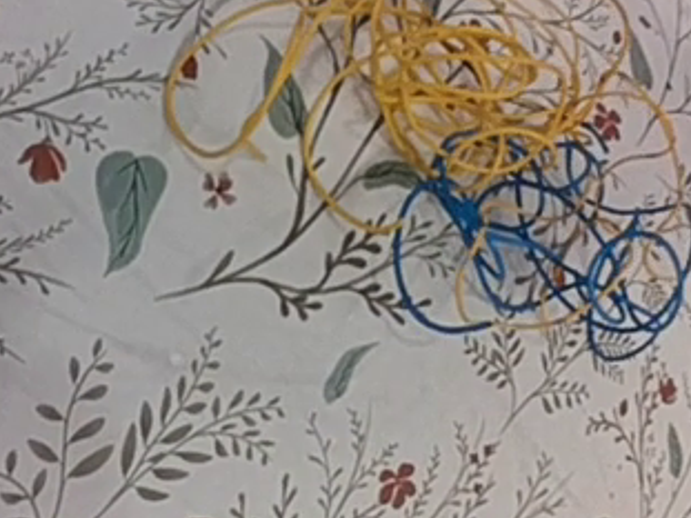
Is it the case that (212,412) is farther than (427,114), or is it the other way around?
(427,114)

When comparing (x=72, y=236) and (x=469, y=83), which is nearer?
(x=72, y=236)

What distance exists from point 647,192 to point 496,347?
118 millimetres

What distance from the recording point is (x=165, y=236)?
0.199 m

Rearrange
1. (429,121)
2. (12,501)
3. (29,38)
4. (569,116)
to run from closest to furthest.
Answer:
(12,501) → (29,38) → (429,121) → (569,116)

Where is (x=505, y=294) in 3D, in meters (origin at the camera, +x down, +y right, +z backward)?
(0.012, 0.055, -0.259)

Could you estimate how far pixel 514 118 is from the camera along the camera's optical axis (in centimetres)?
27.2

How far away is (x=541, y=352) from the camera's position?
0.863 feet

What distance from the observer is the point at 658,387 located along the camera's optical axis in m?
0.296

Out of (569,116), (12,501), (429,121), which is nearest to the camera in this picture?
(12,501)

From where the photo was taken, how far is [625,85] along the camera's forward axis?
32.2cm

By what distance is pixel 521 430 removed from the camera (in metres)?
0.252

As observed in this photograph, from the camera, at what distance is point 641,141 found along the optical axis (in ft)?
1.050

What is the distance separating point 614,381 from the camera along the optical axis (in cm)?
28.2

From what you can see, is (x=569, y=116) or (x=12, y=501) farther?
(x=569, y=116)

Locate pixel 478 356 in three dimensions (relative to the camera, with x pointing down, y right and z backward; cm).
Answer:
(3.2, 4.4, -24.7)

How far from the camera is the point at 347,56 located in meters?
0.242

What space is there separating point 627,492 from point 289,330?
0.524 feet

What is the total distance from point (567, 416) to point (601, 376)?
25 millimetres

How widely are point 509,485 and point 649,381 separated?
0.291 ft

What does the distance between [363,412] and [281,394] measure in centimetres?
2.7

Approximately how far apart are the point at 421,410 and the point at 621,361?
0.332ft

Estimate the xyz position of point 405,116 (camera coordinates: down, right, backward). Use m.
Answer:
(-0.047, 0.020, -0.248)
